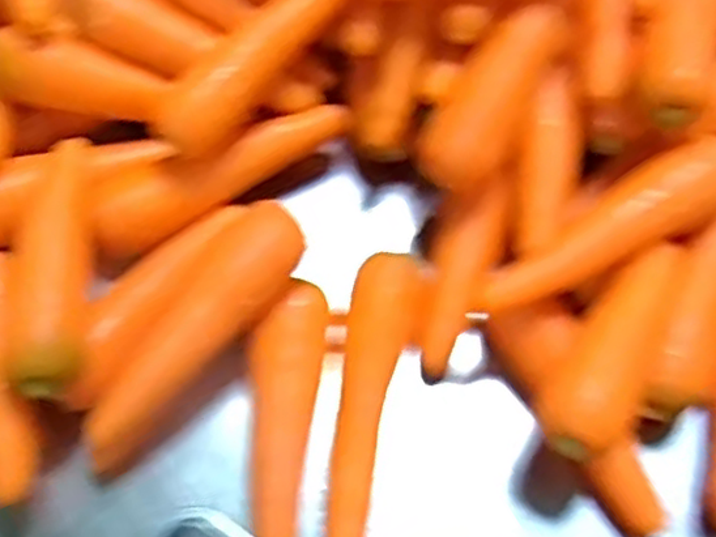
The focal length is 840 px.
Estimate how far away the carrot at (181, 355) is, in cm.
47.3
